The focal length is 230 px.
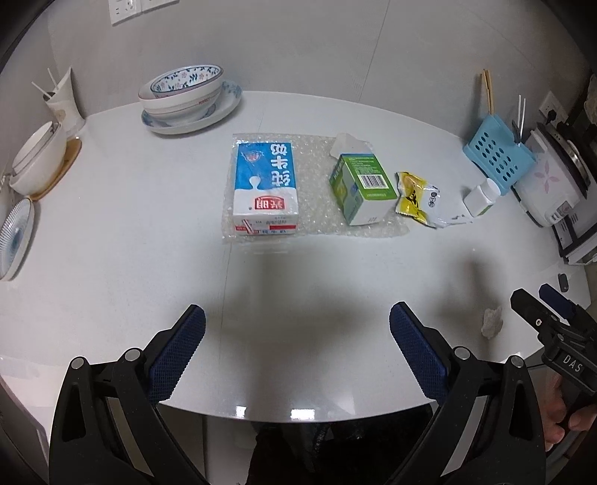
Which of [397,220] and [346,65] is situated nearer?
[397,220]

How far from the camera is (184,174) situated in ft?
0.941

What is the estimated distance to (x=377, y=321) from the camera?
0.739ft

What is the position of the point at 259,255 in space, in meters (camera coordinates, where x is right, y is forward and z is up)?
(-0.040, 0.245, -0.011)

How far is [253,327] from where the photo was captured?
0.211m

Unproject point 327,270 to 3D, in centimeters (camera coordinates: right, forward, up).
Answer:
(3.4, 24.6, -2.8)

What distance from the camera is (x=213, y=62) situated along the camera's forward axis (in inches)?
13.13

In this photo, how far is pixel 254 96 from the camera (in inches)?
15.67

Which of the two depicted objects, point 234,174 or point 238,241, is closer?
point 238,241

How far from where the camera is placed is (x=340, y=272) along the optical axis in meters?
0.246

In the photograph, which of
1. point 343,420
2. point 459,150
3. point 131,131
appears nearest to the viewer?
point 343,420

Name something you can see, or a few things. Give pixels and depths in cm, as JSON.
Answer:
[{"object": "yellow wrapper", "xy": [416, 197], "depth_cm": 30.3}, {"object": "blue milk carton", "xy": [266, 188], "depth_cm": 22.9}, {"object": "white counter", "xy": [149, 243], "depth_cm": 23.6}, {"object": "green box", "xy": [363, 188], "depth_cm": 23.1}]

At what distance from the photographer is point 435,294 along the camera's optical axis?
24.6 centimetres

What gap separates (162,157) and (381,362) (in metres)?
0.409

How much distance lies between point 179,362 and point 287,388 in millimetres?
146

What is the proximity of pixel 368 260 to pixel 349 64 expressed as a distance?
38.7cm

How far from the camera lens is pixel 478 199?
11.59 inches

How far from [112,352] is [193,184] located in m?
0.238
